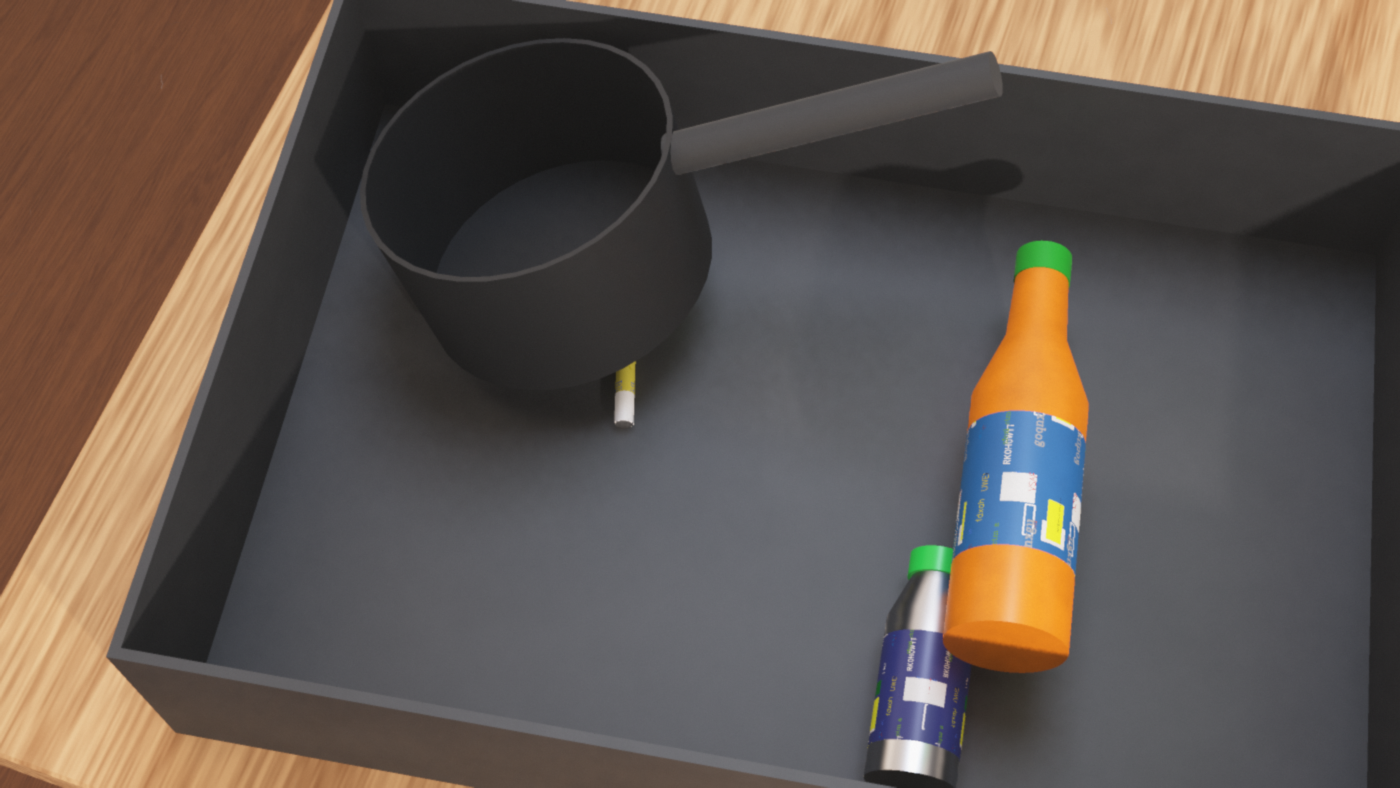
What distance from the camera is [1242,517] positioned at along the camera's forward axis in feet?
3.171

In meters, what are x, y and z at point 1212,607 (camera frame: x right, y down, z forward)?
(0.268, 0.112, 0.943)

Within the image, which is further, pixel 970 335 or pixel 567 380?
pixel 970 335

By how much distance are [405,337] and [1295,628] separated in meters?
0.506

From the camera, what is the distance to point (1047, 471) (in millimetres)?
883

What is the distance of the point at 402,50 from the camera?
40.81 inches

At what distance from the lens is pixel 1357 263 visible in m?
1.038

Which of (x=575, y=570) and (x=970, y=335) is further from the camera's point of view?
(x=970, y=335)

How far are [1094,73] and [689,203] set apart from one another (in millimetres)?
308

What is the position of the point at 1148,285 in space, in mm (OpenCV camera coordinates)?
(256, -62, 1031)

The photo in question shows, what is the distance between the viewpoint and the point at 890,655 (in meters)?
0.895

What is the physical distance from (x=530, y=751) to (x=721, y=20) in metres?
0.504

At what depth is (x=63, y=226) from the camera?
204.3cm

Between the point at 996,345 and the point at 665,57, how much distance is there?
245mm

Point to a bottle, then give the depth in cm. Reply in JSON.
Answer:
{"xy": [1021, 484], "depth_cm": 87.8}

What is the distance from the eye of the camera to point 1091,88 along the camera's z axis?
0.954m

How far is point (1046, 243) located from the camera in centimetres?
96.8

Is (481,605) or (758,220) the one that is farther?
(758,220)

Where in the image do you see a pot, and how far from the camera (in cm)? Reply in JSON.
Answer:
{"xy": [563, 176], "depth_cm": 104.8}
